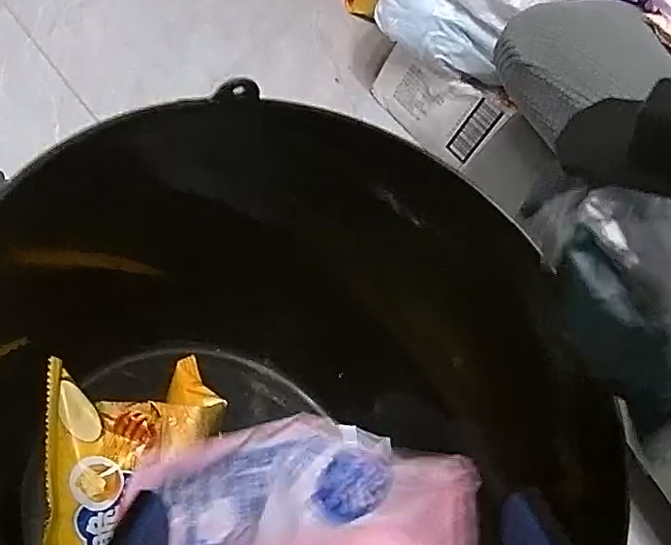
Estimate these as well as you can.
Of the two, the black round trash bin at (261, 192) and the spot at pixel (139, 19), which is closest to the camera?
The black round trash bin at (261, 192)
Which of the spot at pixel (289, 120) and the spot at pixel (254, 235) is the camera farther from?
The spot at pixel (254, 235)
What distance separates the yellow snack packet at (98, 444) from the camera?
8.8 in
Estimate the camera's range to the spot at pixel (563, 490).
7.8 in
Where along the depth axis is the spot at pixel (190, 427), counting from the camera?
9.6 in
camera to the spot at pixel (603, 67) distance pls
20.0 in
The spot at pixel (563, 490) to the yellow snack packet at (98, 444), how far?
7.3 in
